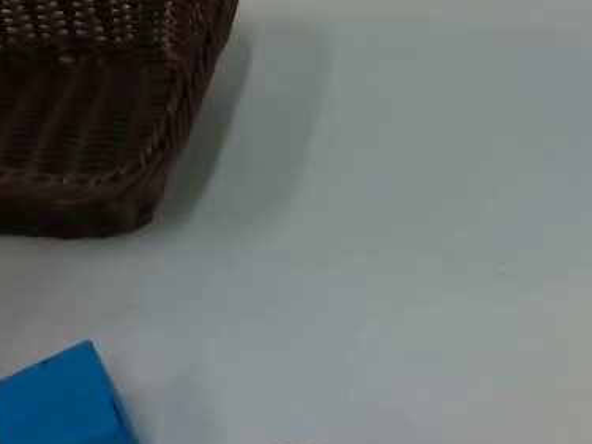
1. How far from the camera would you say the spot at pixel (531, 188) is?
approximately 20 in
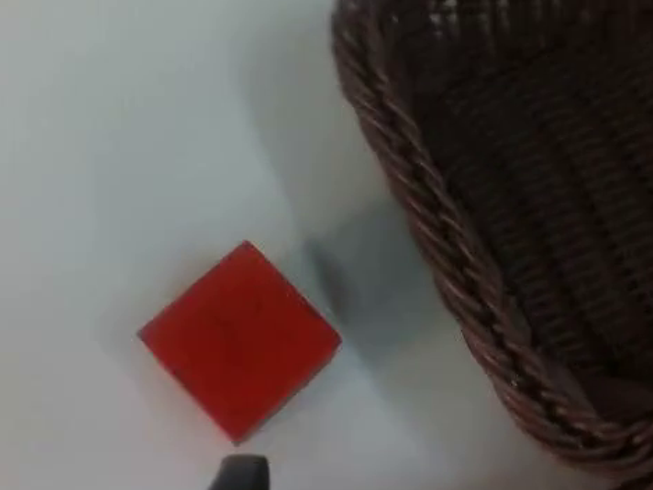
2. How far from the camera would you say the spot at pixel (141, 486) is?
approximately 12 in
